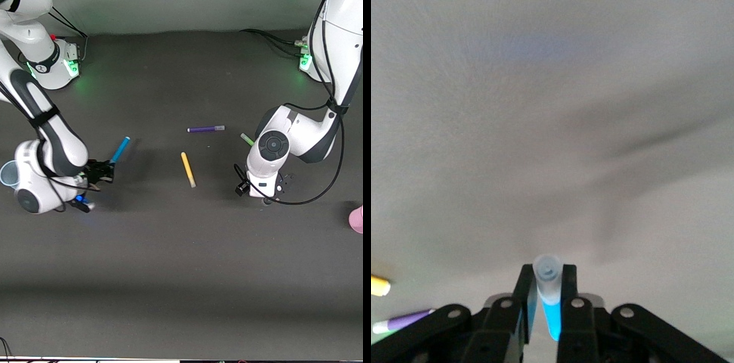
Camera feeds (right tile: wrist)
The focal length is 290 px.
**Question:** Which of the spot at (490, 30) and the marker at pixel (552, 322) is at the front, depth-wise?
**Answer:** The spot at (490, 30) is closer.

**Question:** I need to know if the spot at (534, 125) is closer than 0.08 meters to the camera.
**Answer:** no

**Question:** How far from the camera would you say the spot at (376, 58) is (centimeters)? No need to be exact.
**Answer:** Estimated at 13 centimeters.

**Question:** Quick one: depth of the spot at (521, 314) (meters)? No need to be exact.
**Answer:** Estimated at 0.12 meters.

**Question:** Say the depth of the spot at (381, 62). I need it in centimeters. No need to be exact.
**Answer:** Roughly 13 centimeters.

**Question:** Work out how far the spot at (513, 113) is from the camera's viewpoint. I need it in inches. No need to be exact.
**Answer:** 6 inches from the camera.

